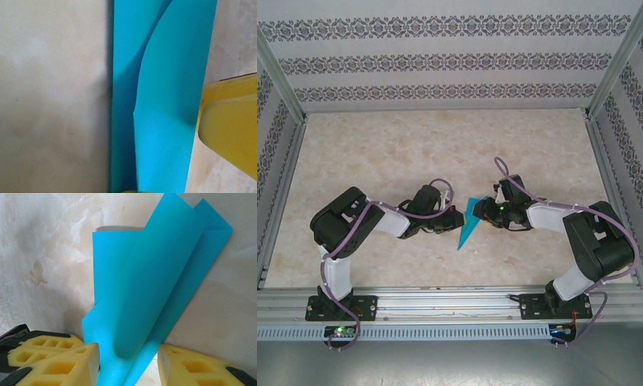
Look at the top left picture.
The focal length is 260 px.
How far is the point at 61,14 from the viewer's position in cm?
7.2

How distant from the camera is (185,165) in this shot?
11.0 centimetres

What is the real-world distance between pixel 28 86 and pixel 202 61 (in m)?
0.08

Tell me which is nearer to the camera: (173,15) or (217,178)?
(173,15)

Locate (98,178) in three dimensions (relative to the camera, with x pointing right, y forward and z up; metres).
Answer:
(-0.010, 0.087, -0.028)

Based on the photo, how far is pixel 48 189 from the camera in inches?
2.82

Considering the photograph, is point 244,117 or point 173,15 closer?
point 244,117

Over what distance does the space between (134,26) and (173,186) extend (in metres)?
0.07

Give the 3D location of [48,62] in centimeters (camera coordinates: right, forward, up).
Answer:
(-2.1, 7.0, 0.9)

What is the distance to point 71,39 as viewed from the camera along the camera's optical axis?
76 millimetres

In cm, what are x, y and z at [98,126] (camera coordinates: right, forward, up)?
(-1.0, 8.6, -1.0)

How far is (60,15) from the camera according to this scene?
0.07 meters

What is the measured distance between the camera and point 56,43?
2.82 inches

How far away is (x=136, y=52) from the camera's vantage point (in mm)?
93

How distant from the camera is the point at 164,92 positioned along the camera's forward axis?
10.1 cm

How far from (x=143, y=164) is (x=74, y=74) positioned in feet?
0.14

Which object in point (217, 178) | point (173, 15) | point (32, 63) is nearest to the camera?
point (32, 63)

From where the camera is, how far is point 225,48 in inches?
7.24

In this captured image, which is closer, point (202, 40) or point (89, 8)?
point (89, 8)

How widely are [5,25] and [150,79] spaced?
52 millimetres

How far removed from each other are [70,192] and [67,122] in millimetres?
22

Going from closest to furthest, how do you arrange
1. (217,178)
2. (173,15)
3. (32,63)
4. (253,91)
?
(32,63), (173,15), (253,91), (217,178)
